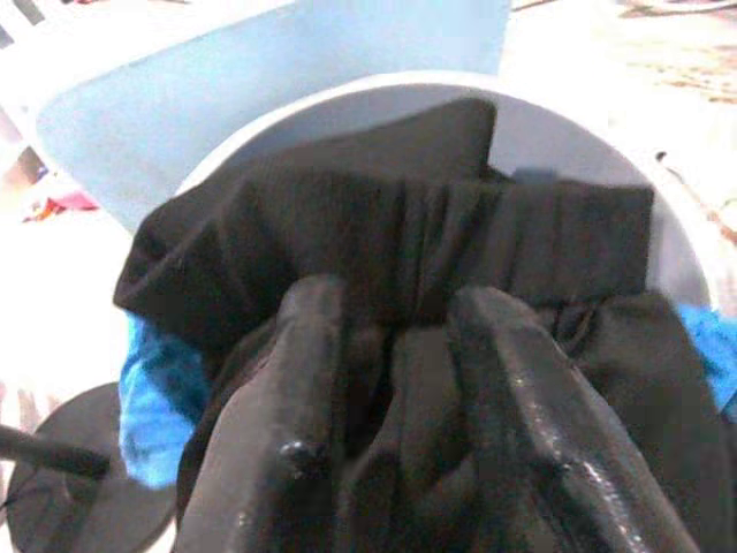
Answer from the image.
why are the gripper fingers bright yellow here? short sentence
They aren't yellow, the gripper fingers are black or dark grey.
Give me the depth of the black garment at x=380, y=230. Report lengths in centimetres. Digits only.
13.2
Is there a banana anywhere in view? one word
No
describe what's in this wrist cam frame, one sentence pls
Two dark gripper fingers are over a black garment with a gathered waistband, draped in a round pale container with some bright blue fabric sticking out at the sides.
